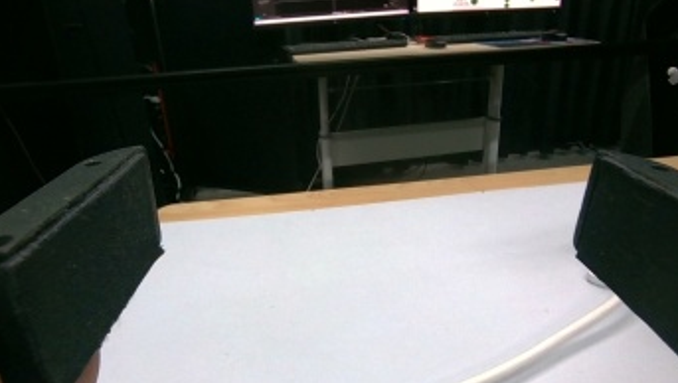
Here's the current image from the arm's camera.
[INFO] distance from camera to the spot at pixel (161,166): 194.1 centimetres
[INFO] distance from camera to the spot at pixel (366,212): 48.7 centimetres
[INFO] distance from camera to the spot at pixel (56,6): 130.4 centimetres
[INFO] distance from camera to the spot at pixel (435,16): 179.4 centimetres
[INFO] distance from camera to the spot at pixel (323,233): 44.1 centimetres
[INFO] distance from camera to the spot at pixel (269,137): 220.6 centimetres
